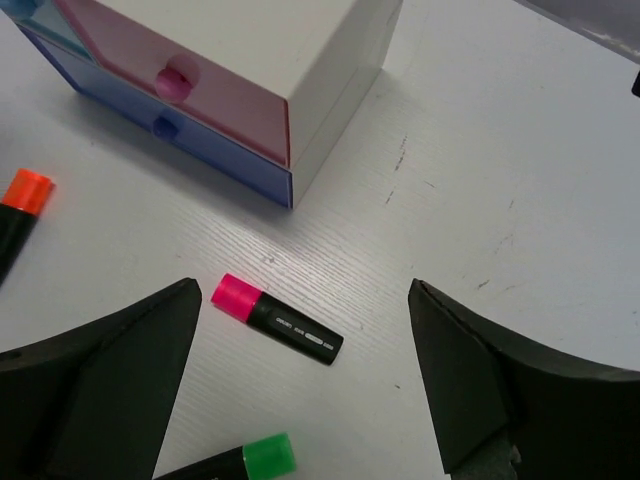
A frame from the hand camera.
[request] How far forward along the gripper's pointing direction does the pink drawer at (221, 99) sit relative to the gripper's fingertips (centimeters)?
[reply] 11.5 cm
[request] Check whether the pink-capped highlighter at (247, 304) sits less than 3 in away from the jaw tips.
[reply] no
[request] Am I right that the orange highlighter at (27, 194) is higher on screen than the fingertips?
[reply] yes
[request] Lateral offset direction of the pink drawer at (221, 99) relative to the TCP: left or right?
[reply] left
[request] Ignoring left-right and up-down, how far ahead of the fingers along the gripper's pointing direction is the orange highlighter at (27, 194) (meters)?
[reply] 0.144 m
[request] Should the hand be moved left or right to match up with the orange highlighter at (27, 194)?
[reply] left
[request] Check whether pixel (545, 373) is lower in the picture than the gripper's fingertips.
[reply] yes
